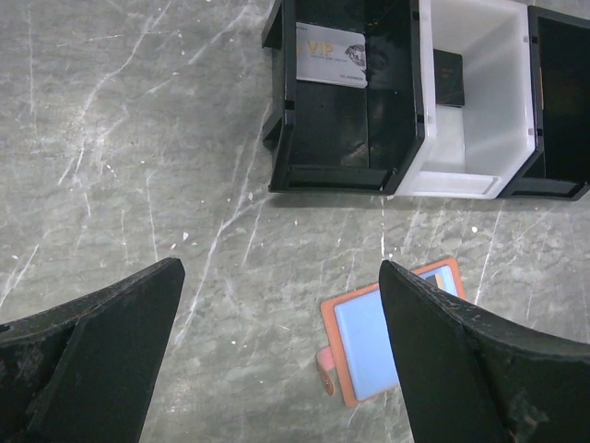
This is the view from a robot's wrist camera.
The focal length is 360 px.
### To slide the grey card at (x=332, y=53) away from the black card at (x=448, y=78), which way do I push it, right or left, from the camera's view?
Left

### Trimming the picture from its left side, which would disappear sooner: the grey card at (x=332, y=53) or the black card at (x=448, y=78)?
The grey card

